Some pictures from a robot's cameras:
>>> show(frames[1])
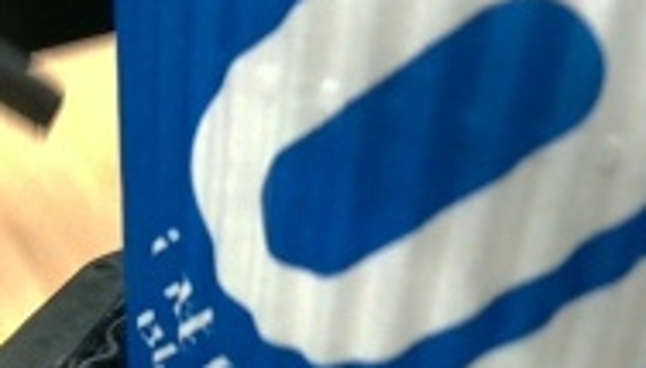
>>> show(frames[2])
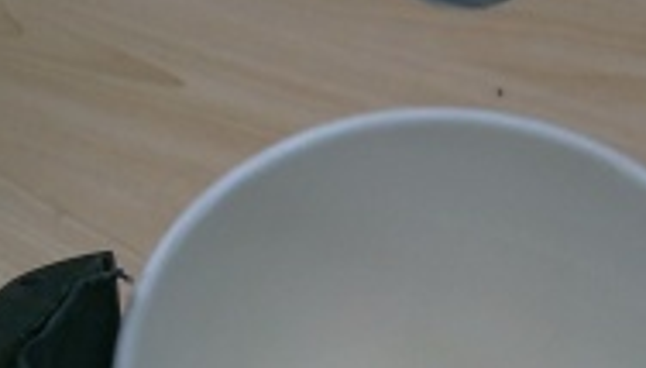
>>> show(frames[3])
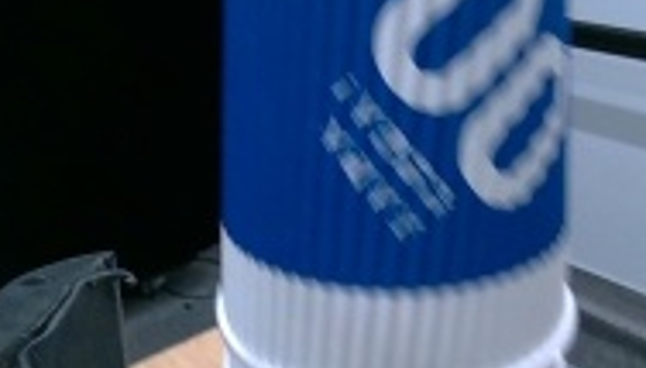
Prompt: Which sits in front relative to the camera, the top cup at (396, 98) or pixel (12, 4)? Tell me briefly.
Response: The top cup at (396, 98).

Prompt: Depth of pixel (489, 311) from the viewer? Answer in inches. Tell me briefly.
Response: 5.1in from the camera.

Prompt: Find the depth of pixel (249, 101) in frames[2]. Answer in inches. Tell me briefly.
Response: Its depth is about 10.0in.

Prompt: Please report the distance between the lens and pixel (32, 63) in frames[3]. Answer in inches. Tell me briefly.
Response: Its depth is about 47.8in.

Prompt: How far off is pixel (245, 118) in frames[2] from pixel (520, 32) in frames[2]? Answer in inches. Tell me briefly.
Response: roughly 4.1in

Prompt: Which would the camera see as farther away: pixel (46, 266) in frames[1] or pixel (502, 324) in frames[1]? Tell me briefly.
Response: pixel (46, 266) in frames[1]

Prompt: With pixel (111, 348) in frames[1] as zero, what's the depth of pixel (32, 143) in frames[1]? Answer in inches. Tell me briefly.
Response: About 15.4in further away.

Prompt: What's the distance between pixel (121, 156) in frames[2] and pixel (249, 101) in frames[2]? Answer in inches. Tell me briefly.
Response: They're about 1.8in apart.

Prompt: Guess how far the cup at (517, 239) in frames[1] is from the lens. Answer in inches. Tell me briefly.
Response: The depth is 1.9in.

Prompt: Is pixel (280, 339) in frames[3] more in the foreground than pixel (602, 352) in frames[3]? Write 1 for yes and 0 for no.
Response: 1

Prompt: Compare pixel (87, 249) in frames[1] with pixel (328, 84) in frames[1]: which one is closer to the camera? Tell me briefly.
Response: Pixel (328, 84) in frames[1] is closer.

